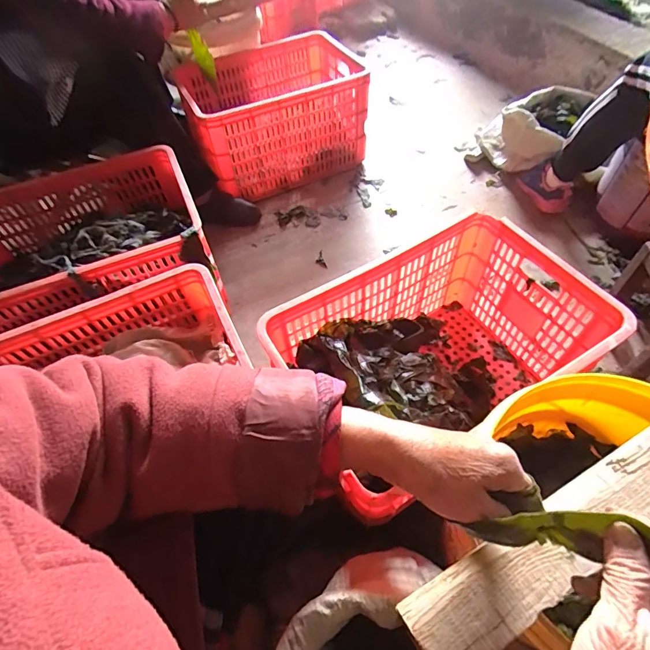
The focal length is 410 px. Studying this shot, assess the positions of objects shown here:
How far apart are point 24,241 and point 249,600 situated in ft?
3.41

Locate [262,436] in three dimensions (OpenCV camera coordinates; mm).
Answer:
(-42, 75, 274)

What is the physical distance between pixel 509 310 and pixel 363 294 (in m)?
0.34

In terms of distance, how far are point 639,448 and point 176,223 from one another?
93.1 centimetres

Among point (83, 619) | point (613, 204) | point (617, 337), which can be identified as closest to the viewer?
point (83, 619)

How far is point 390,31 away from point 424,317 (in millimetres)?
1721

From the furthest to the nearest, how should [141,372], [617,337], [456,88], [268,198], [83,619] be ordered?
[456,88]
[268,198]
[617,337]
[141,372]
[83,619]

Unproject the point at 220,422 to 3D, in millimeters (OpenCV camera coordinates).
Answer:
(-71, 67, 278)

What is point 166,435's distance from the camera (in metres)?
0.28

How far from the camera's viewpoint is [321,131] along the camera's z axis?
4.062 ft

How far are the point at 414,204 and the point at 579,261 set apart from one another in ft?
1.62

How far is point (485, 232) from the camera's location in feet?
2.76

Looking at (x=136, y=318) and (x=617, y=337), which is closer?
(x=617, y=337)

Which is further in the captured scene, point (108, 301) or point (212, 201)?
point (212, 201)

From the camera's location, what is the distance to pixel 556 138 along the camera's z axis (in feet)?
3.95

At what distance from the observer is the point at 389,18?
78.77 inches

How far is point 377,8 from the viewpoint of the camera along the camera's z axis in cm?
202.4

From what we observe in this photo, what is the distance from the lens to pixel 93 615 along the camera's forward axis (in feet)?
0.52

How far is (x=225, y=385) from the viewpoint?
0.973 ft

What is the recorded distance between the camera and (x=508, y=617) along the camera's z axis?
0.33 m

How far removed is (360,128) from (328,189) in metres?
0.21

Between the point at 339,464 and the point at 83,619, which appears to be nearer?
the point at 83,619

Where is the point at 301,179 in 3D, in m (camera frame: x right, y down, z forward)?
(-0.078, -0.485, 1.360)
